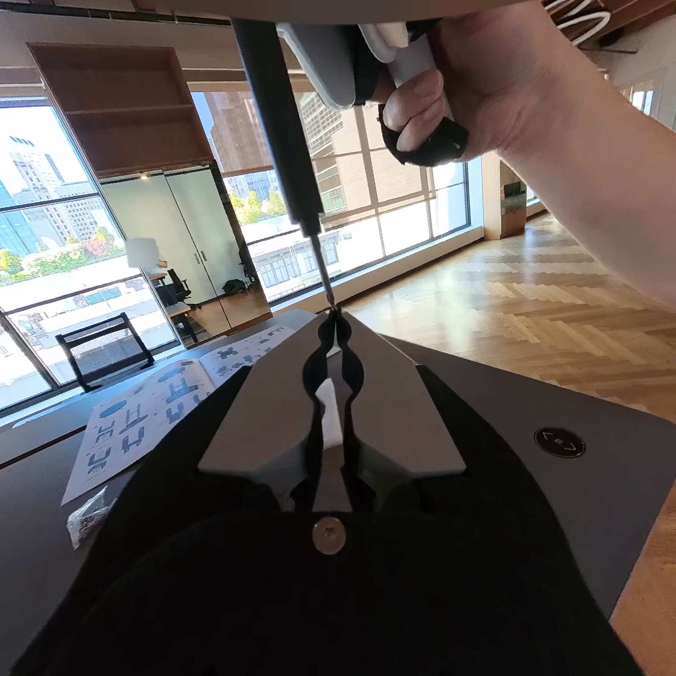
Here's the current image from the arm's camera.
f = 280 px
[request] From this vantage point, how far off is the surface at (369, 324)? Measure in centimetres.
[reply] 331.8 centimetres
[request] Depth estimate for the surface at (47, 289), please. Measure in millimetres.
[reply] 2688 millimetres
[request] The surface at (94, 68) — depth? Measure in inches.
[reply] 88.9 inches
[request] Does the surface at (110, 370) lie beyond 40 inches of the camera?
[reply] Yes
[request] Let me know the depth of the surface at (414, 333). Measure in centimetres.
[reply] 282.3 centimetres
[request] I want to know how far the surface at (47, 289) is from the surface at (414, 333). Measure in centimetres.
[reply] 353.7 centimetres
